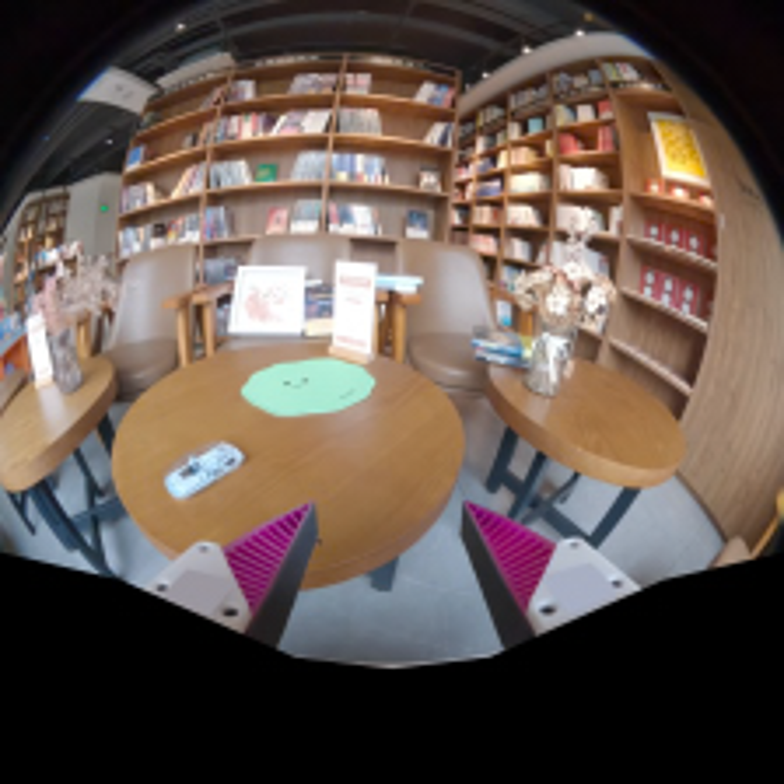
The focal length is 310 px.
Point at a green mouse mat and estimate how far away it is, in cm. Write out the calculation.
Pixel: (309, 386)
Endpoints: (242, 394), (371, 380)
Size in pixels = √((371 − 242)² + (394 − 380)²) = 130 px
Real size ≈ 24.6 cm
Depth = focal length × real size ÷ size in pixels = 310 × 24.6 ÷ 130 = 58.7 cm
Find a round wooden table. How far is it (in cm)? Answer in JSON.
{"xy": [334, 474], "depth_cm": 36.1}
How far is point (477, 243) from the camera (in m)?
3.511
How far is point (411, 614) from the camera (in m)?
0.637
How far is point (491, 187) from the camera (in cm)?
293.6
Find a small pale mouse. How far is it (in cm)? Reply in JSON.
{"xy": [204, 467], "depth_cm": 31.1}
